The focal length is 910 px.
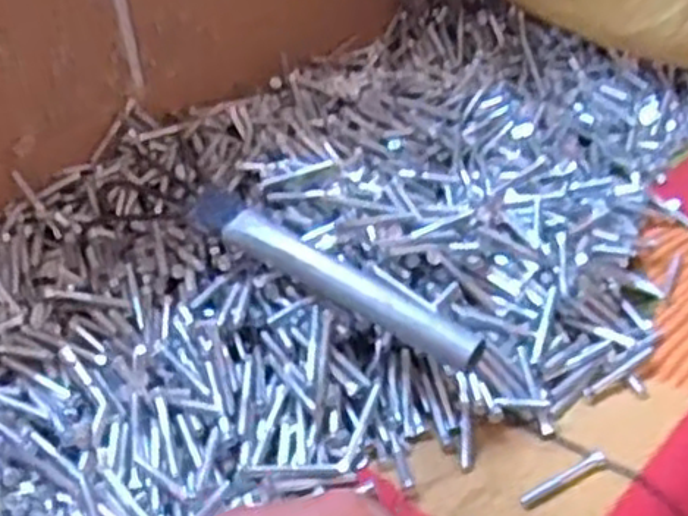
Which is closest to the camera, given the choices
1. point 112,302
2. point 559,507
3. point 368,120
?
point 559,507

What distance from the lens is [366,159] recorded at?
0.731m

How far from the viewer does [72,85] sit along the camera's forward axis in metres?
0.686

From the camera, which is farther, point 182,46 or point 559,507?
point 182,46

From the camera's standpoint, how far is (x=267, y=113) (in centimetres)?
74.1

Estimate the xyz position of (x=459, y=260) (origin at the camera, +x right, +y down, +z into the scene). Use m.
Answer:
(0.078, 0.001, 0.614)

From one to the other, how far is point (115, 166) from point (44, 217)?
2.92 inches

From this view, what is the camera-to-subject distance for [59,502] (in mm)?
505

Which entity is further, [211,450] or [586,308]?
[586,308]

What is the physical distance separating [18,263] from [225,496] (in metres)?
0.243

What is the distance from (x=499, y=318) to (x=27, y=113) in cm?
36.7

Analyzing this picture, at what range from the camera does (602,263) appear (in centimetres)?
66.9

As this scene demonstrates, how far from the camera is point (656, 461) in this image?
1.777ft

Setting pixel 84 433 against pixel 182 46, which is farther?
pixel 182 46

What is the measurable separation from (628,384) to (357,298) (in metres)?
0.190

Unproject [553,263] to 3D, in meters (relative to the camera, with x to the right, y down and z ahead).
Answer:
(0.147, 0.004, 0.636)

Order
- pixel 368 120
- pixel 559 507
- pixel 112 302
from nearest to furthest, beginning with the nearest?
pixel 559 507 < pixel 112 302 < pixel 368 120

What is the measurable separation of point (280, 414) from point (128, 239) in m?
0.202

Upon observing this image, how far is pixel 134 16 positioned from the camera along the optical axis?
0.712 meters

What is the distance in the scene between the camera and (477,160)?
766mm

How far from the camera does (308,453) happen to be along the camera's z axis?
0.549 metres

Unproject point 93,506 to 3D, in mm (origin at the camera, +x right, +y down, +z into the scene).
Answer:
(-137, 136, 503)

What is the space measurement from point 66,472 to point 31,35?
309 mm
